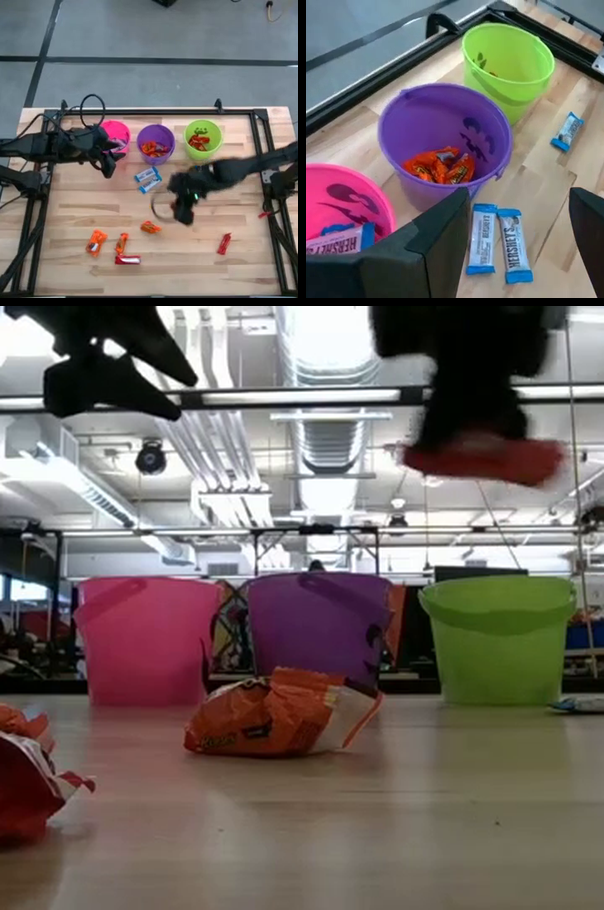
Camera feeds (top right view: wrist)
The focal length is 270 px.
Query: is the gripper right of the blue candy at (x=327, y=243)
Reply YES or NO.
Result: YES
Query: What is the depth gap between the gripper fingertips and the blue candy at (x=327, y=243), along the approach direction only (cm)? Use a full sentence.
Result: The fingertips would come level with the blue candy at (x=327, y=243) after a forward move of 13.3cm.
